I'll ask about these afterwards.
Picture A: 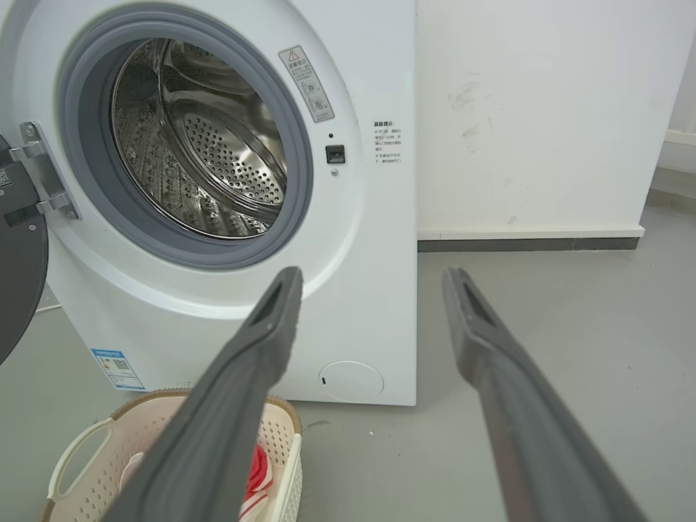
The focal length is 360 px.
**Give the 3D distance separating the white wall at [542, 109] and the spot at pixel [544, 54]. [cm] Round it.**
Estimated: 13 centimetres.

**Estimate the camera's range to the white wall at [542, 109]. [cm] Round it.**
Close to 90 centimetres.

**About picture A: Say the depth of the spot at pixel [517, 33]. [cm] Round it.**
I'd say 82 centimetres.

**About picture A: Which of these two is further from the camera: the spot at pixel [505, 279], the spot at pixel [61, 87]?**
The spot at pixel [505, 279] is further away.

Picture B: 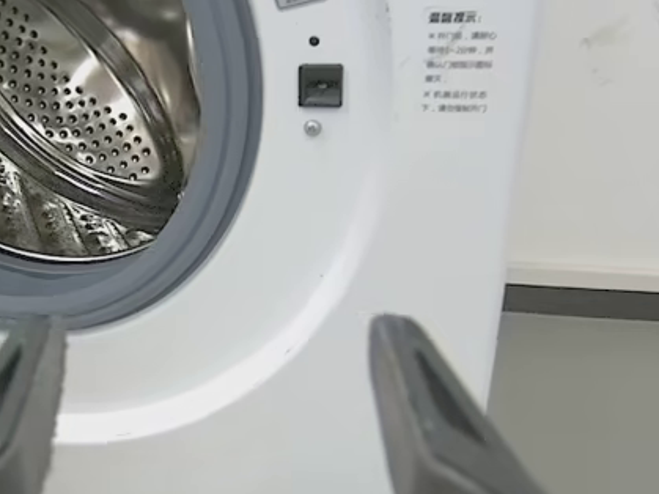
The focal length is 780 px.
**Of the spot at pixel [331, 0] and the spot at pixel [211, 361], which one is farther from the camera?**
the spot at pixel [211, 361]

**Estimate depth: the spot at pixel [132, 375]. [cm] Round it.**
Its depth is about 51 centimetres.

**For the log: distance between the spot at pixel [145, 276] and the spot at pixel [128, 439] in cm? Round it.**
That's roughly 12 centimetres.

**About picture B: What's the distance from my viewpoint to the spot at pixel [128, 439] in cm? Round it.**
Close to 52 centimetres.

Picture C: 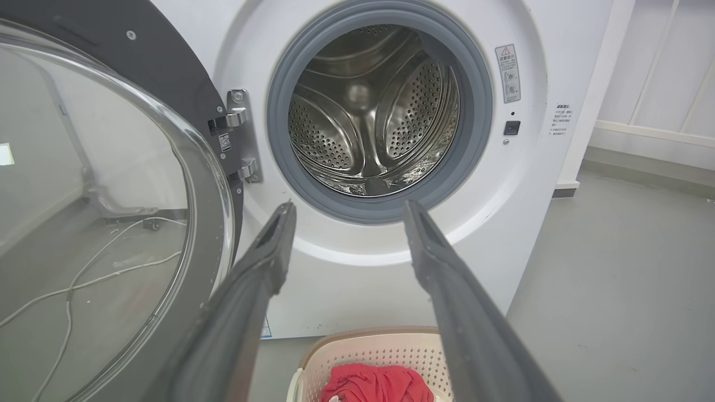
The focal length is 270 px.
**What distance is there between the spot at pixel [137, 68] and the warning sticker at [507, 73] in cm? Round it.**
Just about 45 centimetres.

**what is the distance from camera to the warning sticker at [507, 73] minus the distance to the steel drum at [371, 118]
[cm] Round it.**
I'd say -40 centimetres.

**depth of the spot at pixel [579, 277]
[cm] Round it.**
Roughly 80 centimetres.

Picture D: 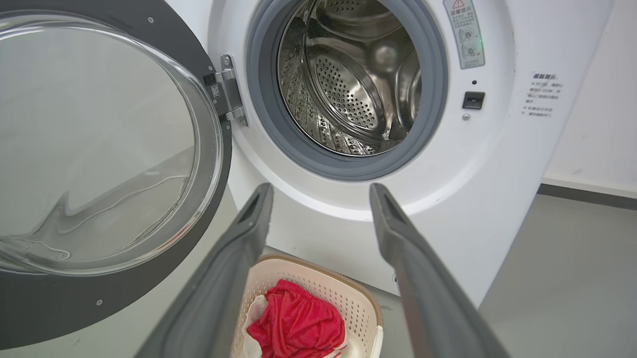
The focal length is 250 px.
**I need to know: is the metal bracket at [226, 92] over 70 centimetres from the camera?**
no

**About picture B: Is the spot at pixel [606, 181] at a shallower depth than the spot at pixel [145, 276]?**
no

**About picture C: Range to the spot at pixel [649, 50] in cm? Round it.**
It's about 125 centimetres away.

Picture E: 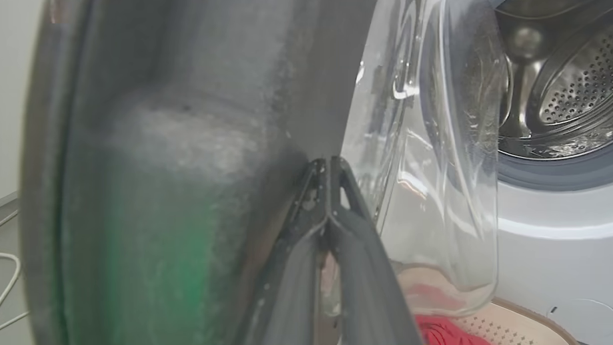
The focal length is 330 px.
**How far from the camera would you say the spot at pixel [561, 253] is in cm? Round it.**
The spot at pixel [561, 253] sits about 52 centimetres away.

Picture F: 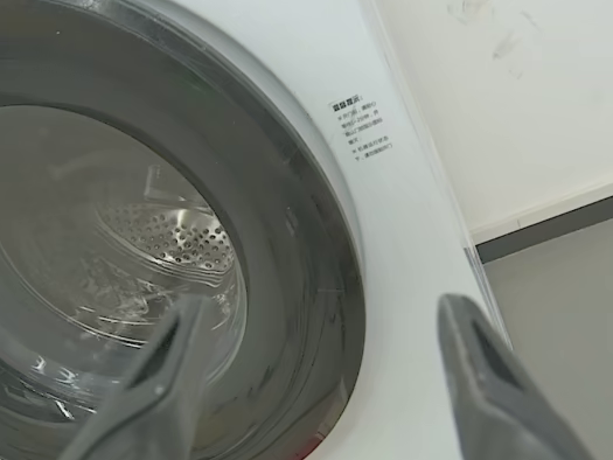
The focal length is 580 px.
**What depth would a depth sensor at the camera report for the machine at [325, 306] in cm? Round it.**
I'd estimate 43 centimetres.

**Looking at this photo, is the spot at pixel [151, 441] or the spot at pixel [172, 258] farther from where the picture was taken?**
That would be the spot at pixel [172, 258].

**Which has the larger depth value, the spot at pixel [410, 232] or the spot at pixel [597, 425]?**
the spot at pixel [597, 425]

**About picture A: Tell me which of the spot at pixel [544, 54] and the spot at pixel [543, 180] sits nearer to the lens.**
the spot at pixel [544, 54]

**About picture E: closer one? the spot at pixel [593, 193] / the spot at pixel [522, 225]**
The spot at pixel [593, 193].

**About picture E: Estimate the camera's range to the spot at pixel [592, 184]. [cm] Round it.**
About 46 centimetres.

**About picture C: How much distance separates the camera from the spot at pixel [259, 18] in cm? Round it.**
35 centimetres, roughly.

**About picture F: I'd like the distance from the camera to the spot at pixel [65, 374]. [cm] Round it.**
About 61 centimetres from the camera.

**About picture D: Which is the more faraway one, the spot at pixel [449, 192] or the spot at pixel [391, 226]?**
It's the spot at pixel [449, 192].

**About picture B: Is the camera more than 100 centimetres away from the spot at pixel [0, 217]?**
no

